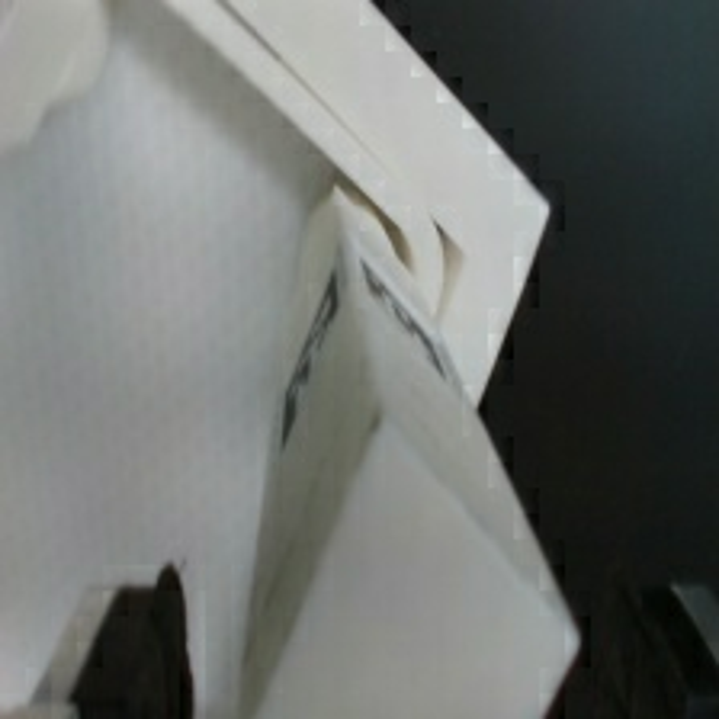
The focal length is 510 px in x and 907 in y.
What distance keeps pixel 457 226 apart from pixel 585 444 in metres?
0.09

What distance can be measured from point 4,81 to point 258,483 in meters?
0.11

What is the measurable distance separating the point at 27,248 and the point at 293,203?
0.291 ft

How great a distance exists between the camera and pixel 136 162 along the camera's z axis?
0.555 feet

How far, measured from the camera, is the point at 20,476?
0.18m

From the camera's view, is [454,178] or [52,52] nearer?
[52,52]

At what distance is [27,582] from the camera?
0.624 feet

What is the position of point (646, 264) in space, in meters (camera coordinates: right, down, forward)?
(0.110, -0.020, 0.199)

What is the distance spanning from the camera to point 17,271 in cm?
17.1

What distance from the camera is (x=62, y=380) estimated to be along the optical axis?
0.18 m

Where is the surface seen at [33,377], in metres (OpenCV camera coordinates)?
(-0.115, 0.005, 0.177)

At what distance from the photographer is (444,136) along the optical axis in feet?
0.50

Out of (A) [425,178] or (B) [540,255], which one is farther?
(B) [540,255]

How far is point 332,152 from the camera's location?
0.15 m

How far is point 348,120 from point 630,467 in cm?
14.9

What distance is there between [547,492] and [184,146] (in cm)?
16.0

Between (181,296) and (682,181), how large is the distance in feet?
0.62

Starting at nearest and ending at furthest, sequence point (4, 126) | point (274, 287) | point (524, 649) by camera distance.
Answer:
1. point (524, 649)
2. point (4, 126)
3. point (274, 287)

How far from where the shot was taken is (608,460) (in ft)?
0.70

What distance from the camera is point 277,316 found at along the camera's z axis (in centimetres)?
18.3

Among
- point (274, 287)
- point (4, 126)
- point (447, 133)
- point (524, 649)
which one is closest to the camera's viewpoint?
point (524, 649)

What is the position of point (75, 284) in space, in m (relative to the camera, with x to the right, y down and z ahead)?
(-0.099, -0.013, 0.174)

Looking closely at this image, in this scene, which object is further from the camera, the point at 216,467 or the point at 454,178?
the point at 216,467
